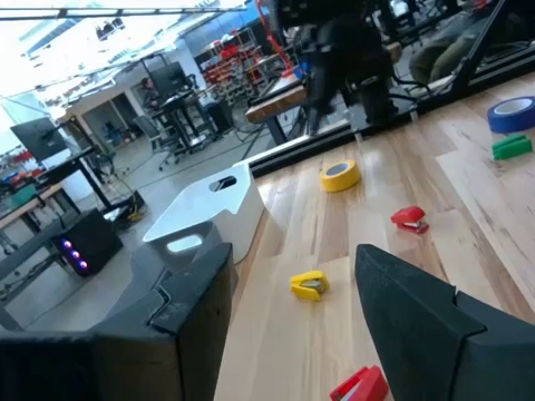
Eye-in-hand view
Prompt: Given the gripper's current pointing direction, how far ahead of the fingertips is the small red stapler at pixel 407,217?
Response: about 27.7 cm

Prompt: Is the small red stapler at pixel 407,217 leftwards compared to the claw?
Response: no

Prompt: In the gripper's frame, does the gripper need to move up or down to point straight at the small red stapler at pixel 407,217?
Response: down

